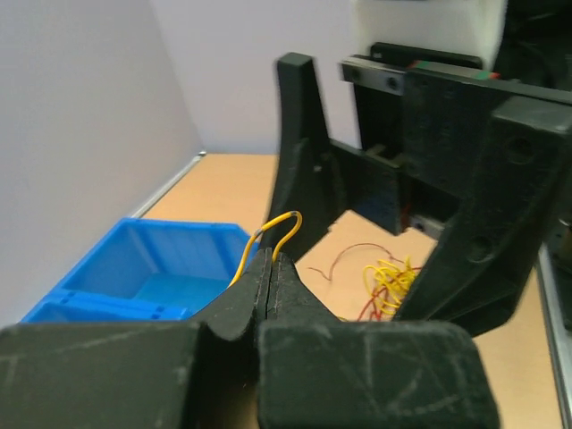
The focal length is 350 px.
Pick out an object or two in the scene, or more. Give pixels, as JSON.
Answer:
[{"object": "yellow wire", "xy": [295, 227]}]

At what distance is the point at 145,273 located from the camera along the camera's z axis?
0.568m

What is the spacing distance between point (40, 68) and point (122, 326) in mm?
701

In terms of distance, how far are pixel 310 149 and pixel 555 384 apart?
0.369m

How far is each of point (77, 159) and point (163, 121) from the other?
23.7 centimetres

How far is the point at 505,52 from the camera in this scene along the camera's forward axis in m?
0.149

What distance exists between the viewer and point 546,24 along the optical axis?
14.9cm

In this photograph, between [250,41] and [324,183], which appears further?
[250,41]

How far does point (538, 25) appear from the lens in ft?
0.490

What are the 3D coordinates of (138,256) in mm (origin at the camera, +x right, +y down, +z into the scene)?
(-238, 58, 554)

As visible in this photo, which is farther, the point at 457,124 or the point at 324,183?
the point at 324,183

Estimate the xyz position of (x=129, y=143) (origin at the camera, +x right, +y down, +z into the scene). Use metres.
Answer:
(-0.336, -0.160, 0.733)

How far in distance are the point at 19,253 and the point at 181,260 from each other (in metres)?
0.269

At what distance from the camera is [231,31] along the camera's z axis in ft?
2.395

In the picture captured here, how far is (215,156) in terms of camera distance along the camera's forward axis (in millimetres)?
904

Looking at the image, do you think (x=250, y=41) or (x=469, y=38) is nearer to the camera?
(x=469, y=38)

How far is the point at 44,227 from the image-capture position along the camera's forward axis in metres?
0.589

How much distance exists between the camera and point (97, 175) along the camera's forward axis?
0.674 m
